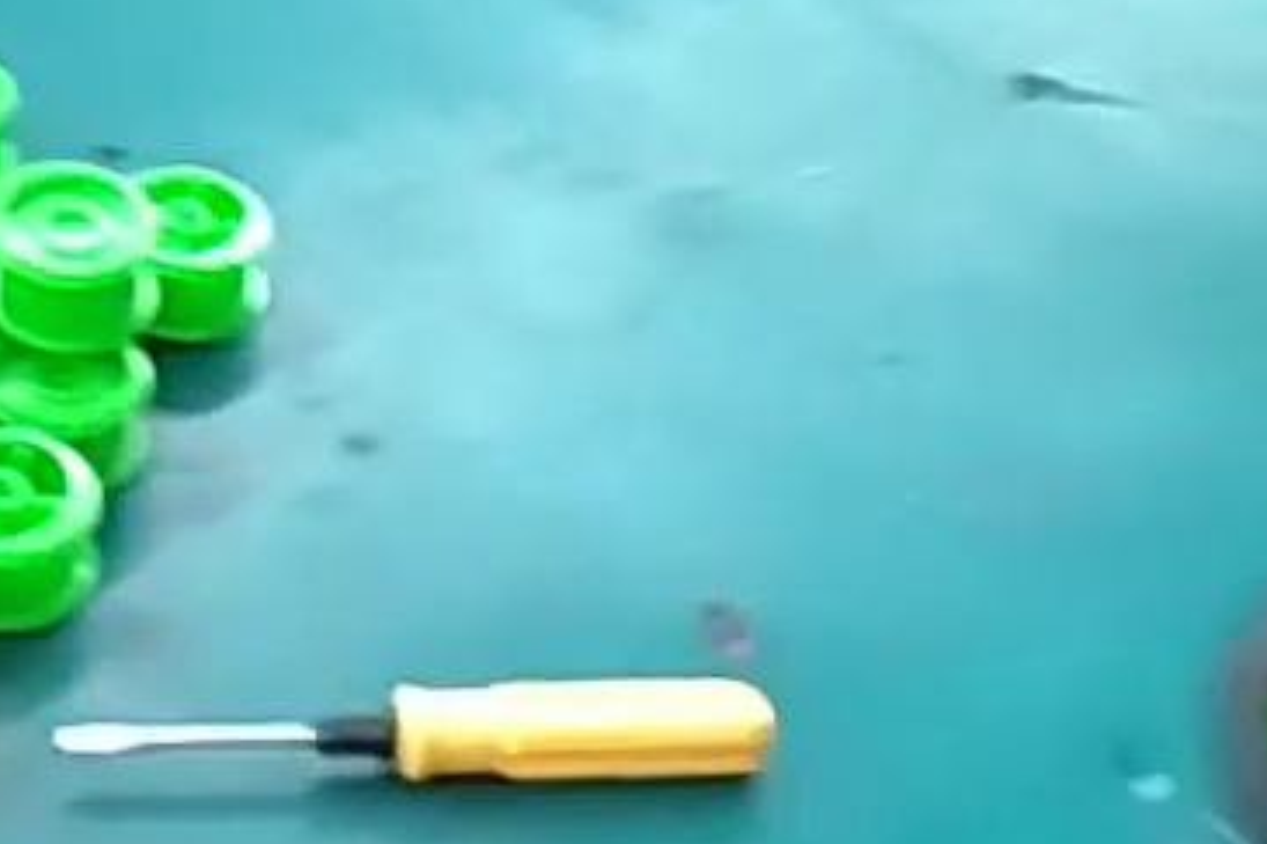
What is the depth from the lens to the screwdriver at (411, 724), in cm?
39.7
